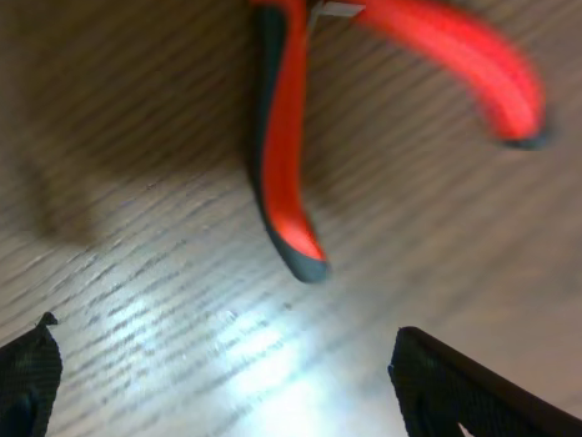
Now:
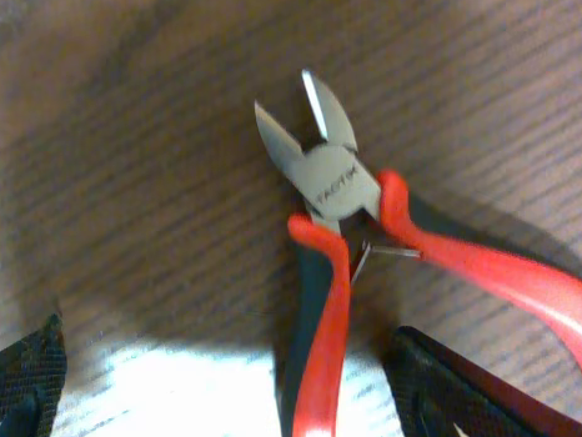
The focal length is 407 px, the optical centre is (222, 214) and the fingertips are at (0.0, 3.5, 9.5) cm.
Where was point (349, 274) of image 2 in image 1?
[302, 29]
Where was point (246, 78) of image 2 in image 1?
out of view
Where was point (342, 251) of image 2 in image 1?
[296, 6]
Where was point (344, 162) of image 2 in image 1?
out of view
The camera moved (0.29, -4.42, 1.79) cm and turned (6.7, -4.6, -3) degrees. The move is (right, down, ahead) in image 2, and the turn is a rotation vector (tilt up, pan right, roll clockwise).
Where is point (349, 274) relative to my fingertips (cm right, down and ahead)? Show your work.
In image 1: (302, 29)
Lens distortion: small
Corrected for the turn = (302, 29) rotated by (-6.7, 4.6, 3) degrees = (340, 86)
Disparity in y = 86 - 274 = -188 px
Pixels from centre = 86 - 214 = -128 px
Depth = (focal length * move down - pixels from centre * move ahead) / disparity = (407 * (-4.42) - (-128) * 1.79) / (-188) = (-1798.94 - (-229.12)) / (-188) = -1569.82 / (-188) = 8.4 cm
Right of the camera = (x - centre x) * depth / focal length = (349 - 222) * 8.4 / 407 = 2.6 cm
Down from the camera = (y - centre y) * depth / focal length = (274 - 214) * 8.4 / 407 = 1.2 cm
Offset = (right, down, depth) - fingertips = (2.6, 1.2, 8.4) - (0.0, 3.5, 9.5) = (2.6, -2.3, -1.1) cm
Would closing now pinch that exact spot? no
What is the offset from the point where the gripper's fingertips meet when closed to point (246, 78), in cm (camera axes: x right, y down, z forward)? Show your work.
In image 1: out of view, so can't triangulate
Depth ≈ 8.7 cm
Right of the camera = (x - centre x) * depth / focal length = (246 - 222) * 8.7 / 407 = 0.5 cm
Down from the camera = (y - centre y) * depth / focal length = (78 - 214) * 8.7 / 407 = -2.9 cm
Offset = (right, down, depth) - fingertips = (0.5, -2.9, 8.7) - (0.0, 3.5, 9.5) = (0.5, -6.4, -0.8) cm
Would closing now pinch that exact spot? no
